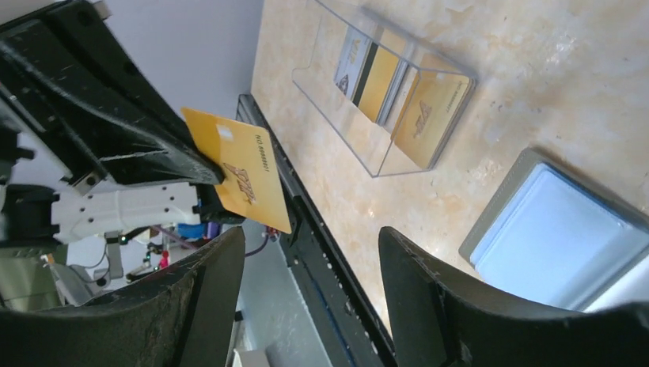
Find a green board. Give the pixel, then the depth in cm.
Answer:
not visible
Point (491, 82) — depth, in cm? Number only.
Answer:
25.4
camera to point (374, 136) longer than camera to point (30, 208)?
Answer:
no
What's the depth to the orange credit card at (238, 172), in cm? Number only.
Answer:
19.5
